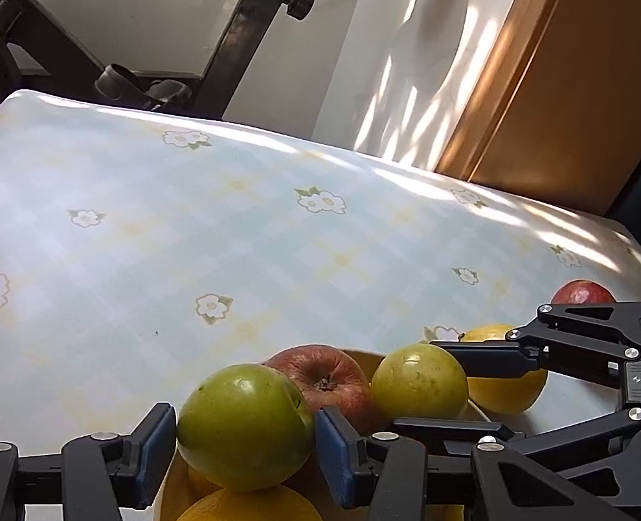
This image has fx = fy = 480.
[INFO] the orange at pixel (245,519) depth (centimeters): 14
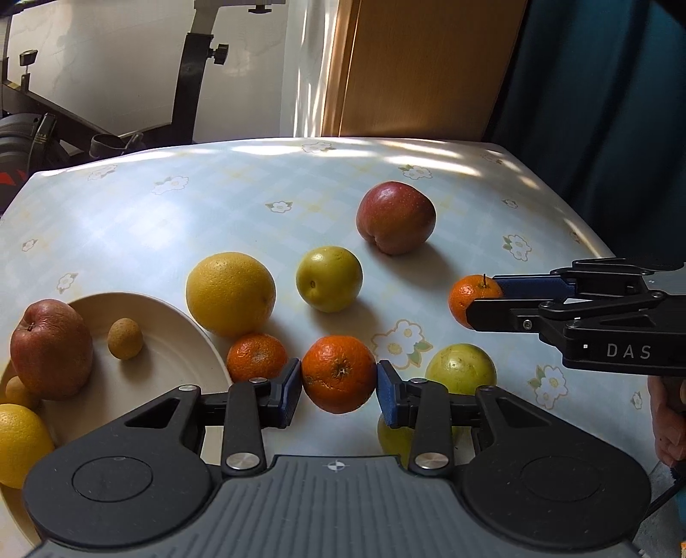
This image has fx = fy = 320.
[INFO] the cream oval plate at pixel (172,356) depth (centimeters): 19
